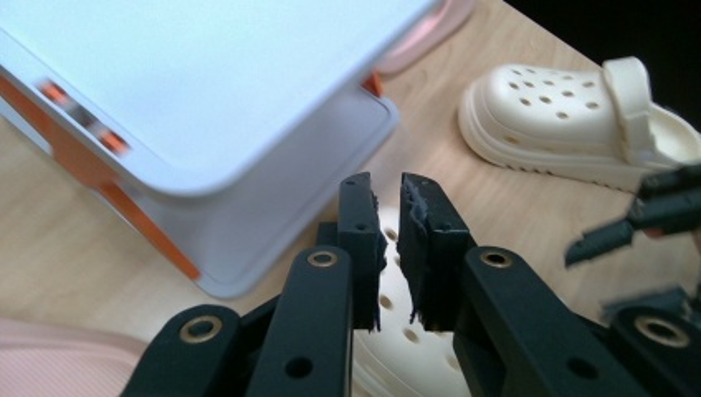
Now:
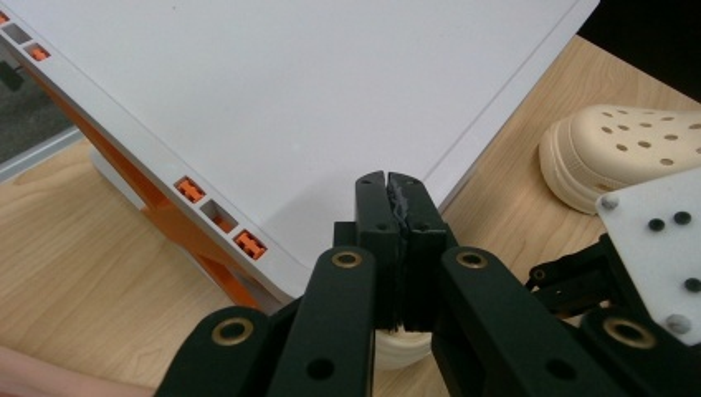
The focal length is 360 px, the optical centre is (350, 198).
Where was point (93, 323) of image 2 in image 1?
[0, 269]
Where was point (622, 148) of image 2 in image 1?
[525, 102]
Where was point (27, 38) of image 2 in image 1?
out of view
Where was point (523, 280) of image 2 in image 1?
hidden
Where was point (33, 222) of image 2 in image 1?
out of view
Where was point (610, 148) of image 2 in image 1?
[515, 102]
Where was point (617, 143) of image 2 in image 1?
[521, 97]
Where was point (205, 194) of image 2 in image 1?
[74, 100]
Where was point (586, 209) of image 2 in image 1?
[497, 161]
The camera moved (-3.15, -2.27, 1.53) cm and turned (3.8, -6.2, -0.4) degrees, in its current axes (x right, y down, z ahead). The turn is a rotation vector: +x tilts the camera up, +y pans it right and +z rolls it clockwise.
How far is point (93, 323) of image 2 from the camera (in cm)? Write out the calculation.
Same point in image 1: (0, 269)
Lens distortion: small
Without the rotation = (0, 269) rotated by (-3.8, 6.2, 0.4) degrees = (64, 284)
Disparity in y = 284 - 323 = -39 px
Pixels from centre = 284 - 198 = 86 px
Depth = (focal length × move down - pixels from centre × move ahead) / disparity = (360 × (-2.27) - 86 × 1.53) / (-39) = (-817.2 - 131.58) / (-39) = -948.78 / (-39) = 24.3 cm
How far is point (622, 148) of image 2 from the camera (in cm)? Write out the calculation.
Same point in image 1: (525, 102)
Lens distortion: small
Without the rotation = (525, 102) rotated by (-3.8, 6.2, 0.4) degrees = (573, 124)
Disparity in x = 573 - 622 = -49 px
Pixels from centre = 573 - 350 = 223 px
Depth = (focal length × move right - pixels from centre × move ahead) / disparity = (360 × (-3.15) - 223 × 1.53) / (-49) = (-1134 - 341.19) / (-49) = -1475.19 / (-49) = 30.1 cm
